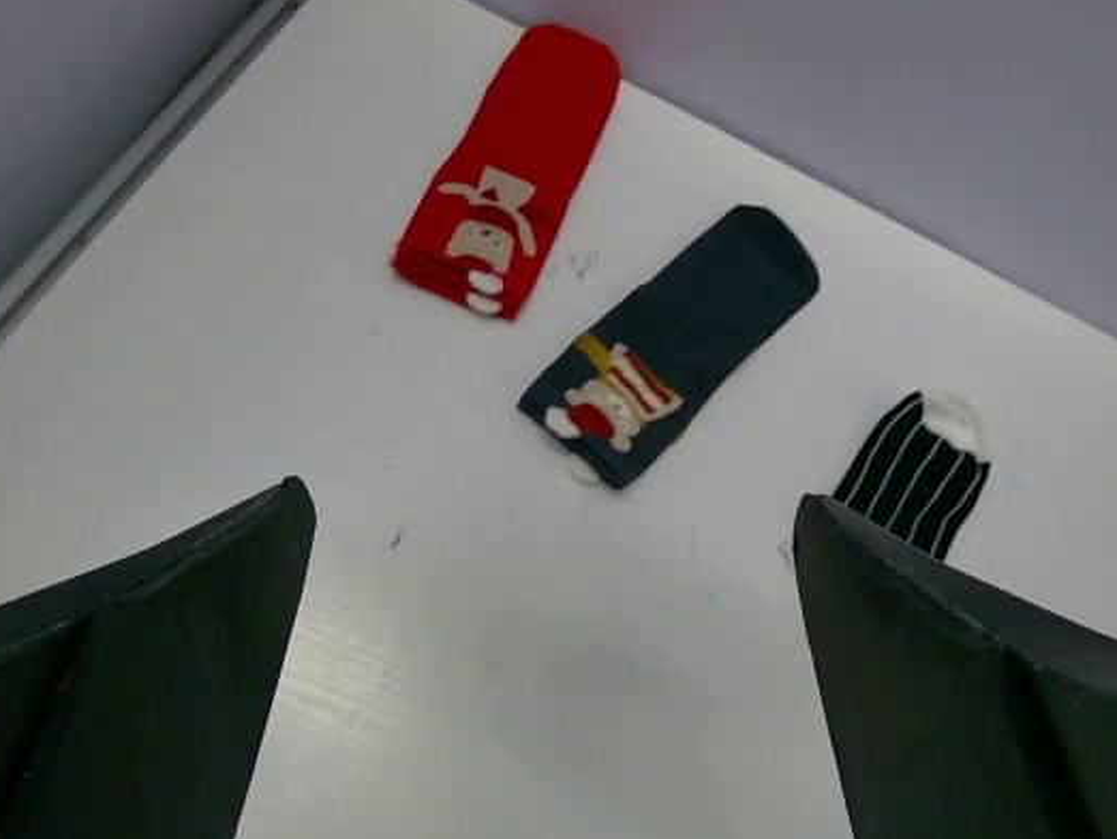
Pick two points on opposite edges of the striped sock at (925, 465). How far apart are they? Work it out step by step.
True size ~ 8.2 cm
Edges: (871, 433), (978, 496)
Size in the image = sqrt((978 - 871)**2 + (496 - 433)**2) = 124 px
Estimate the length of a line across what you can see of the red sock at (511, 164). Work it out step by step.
True size ~ 7.7 cm
Edges: (463, 141), (570, 194)
Size in the image = sqrt((570 - 463)**2 + (194 - 141)**2) = 119 px
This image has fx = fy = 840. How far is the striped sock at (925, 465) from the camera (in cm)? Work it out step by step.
Depth = focal length * true size / size in the image = 840 * 8.2 / 124 = 55.5 cm
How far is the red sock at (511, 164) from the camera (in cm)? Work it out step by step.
Depth = focal length * true size / size in the image = 840 * 7.7 / 119 = 54.4 cm
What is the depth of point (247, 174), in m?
0.498
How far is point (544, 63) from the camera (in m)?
0.583
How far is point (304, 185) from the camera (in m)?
0.505
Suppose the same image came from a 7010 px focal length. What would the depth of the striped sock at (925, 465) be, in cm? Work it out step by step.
Depth = focal length * true size / size in the image = 7010 * 8.2 / 124 = 463.6 cm
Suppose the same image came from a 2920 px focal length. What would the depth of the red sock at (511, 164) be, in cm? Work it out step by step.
Depth = focal length * true size / size in the image = 2920 * 7.7 / 119 = 188.9 cm
